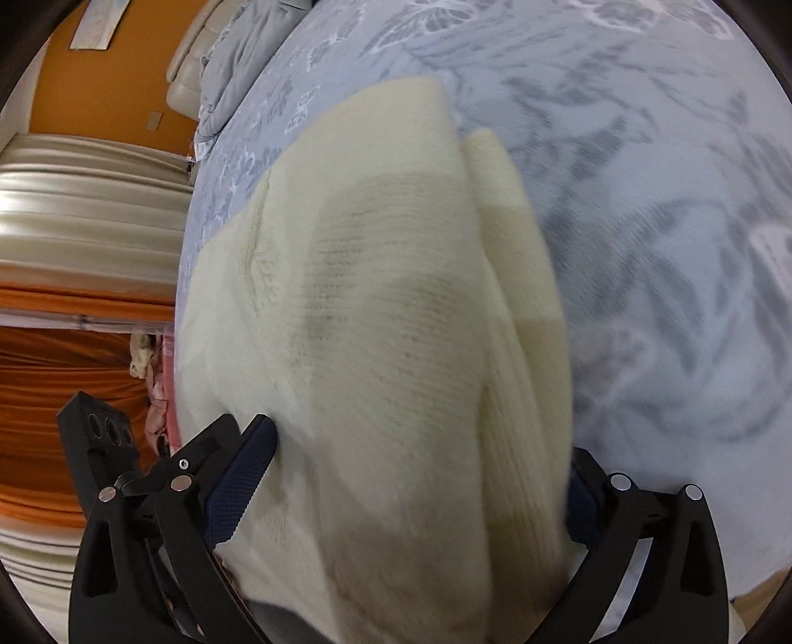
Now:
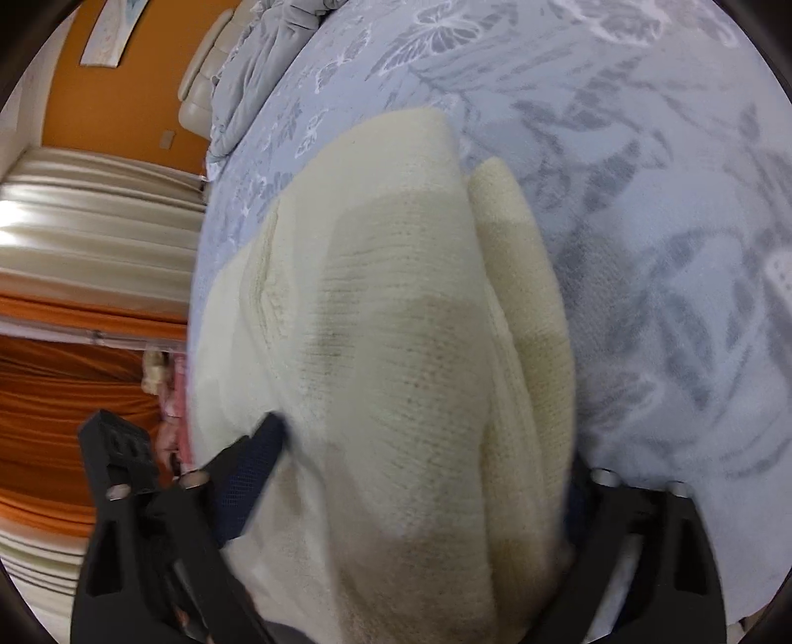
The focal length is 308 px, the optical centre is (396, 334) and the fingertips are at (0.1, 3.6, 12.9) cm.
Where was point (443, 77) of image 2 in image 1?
[436, 55]
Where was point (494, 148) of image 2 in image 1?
[484, 121]
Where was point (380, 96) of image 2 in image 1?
[373, 73]
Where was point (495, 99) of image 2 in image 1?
[487, 76]
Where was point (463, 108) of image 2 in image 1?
[455, 83]
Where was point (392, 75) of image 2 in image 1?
[385, 53]
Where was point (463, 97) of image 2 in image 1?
[455, 73]
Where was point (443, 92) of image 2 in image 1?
[436, 69]
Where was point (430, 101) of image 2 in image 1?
[423, 75]
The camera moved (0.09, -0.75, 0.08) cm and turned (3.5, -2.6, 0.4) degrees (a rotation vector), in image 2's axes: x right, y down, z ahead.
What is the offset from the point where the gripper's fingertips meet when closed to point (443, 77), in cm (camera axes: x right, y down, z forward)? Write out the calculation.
Match in image 1: (436, 55)
Lens distortion: too large to triangulate
Estimated depth ≈ 14.0 cm
Right of the camera ≈ 2.9 cm
Down from the camera ≈ -16.0 cm
Offset = (right, down, depth) − fingertips = (2.9, -16.0, 14.0) − (0.1, 3.6, 12.9) = (2.8, -19.6, 1.1) cm
Between the fingers? no
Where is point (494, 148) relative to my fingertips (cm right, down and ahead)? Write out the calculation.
Match in image 1: (484, 121)
Lens distortion: too large to triangulate
Estimated depth ≈ 11.2 cm
Right of the camera ≈ 4.3 cm
Down from the camera ≈ -8.1 cm
Offset = (right, down, depth) − fingertips = (4.3, -8.1, 11.2) − (0.1, 3.6, 12.9) = (4.2, -11.7, -1.7) cm
Between the fingers? no
